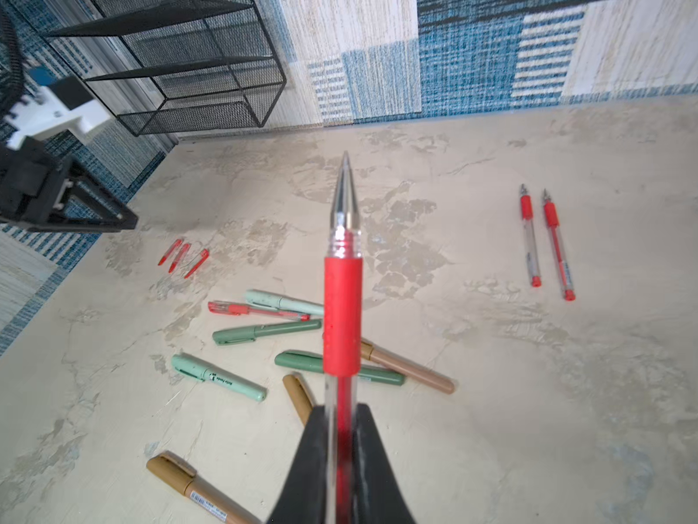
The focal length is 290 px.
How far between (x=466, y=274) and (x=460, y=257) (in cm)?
2.2

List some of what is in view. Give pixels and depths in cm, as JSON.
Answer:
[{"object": "red pen", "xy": [343, 312], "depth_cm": 7.7}]

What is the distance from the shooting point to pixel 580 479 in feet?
0.735

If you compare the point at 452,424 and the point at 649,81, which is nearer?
the point at 452,424

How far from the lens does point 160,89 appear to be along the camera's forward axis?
634mm

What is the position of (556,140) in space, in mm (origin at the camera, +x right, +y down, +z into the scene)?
(280, -154, 408)

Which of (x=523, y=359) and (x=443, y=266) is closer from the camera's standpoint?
(x=523, y=359)

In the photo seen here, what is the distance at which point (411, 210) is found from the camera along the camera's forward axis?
1.327ft

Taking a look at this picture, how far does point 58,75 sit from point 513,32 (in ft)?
2.634

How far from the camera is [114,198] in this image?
11.98 inches

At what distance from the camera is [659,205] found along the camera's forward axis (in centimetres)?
32.3

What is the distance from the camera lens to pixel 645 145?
1.215 feet

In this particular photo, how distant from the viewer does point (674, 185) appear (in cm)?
33.2

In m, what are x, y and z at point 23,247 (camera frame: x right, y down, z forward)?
(-0.597, -0.025, 0.519)

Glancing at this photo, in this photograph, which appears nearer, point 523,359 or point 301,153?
point 523,359

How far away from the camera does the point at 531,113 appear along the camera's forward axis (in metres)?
0.449

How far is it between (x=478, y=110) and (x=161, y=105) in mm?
662

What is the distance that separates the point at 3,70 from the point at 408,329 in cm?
77.0
